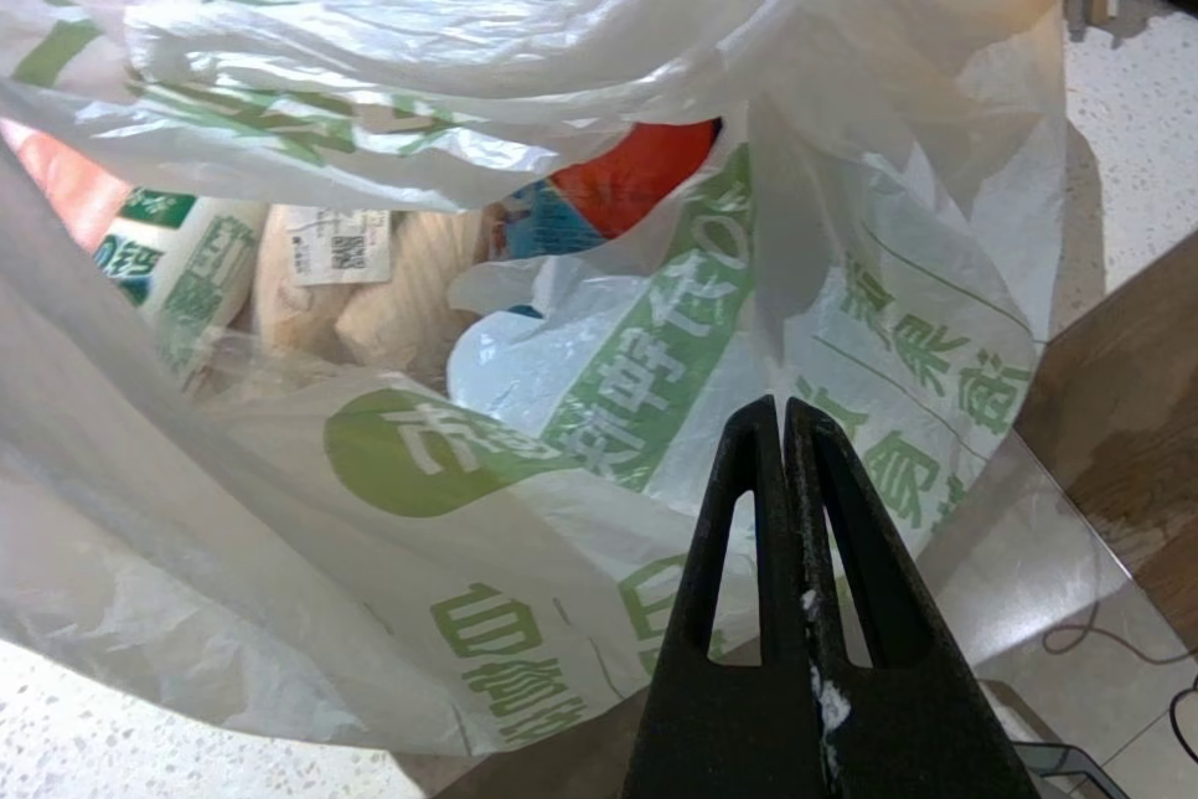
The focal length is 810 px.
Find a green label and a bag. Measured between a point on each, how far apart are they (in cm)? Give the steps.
Green label: at (419, 454), depth ≈ 17.1 cm
Bag: at (347, 560), depth ≈ 17.7 cm
Offset in the image plane ≈ 2.9 cm
Depth offset = 17.7 - 17.1 = 0.6 cm
Straight-line distance = sqrt(offset in the image plane^2 + depth offset^2) = sqrt(2.9^2 + 0.6^2) = 3.0 cm
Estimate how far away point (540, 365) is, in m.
0.226
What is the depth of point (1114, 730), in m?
1.112
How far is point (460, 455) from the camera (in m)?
0.176
